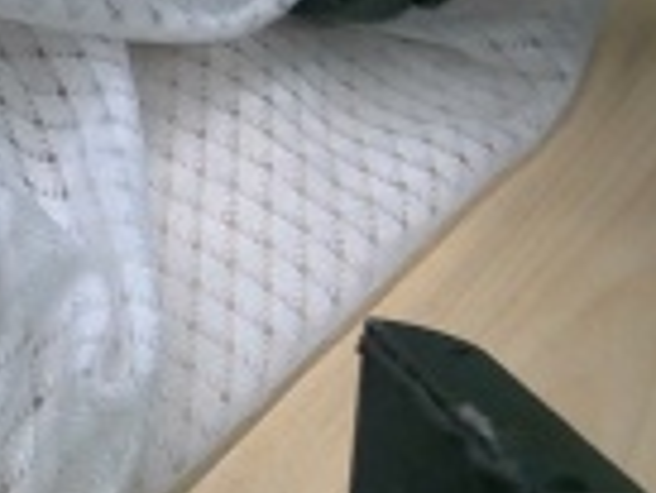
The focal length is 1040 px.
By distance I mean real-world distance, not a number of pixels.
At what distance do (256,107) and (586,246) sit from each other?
0.064 m

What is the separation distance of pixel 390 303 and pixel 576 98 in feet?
0.212

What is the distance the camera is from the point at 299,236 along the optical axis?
0.178 m

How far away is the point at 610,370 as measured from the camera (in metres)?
0.188

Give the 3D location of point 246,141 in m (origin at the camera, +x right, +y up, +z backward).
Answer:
(-0.015, 0.018, -0.187)

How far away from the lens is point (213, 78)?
0.632 ft

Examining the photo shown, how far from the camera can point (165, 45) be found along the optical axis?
191 millimetres

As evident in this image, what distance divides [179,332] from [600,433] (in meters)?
0.071

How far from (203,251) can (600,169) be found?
0.266 ft

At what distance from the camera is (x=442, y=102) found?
0.670 feet

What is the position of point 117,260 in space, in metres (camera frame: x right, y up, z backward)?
(-0.030, -0.002, -0.145)

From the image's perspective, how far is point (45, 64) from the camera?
17.1cm

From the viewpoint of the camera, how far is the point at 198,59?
194mm

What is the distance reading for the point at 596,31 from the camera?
23.0cm

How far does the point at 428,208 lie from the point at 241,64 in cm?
4.3

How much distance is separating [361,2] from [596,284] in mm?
66

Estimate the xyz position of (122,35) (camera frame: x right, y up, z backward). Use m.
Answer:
(-0.036, 0.037, -0.181)

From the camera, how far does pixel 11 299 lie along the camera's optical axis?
13.5 centimetres
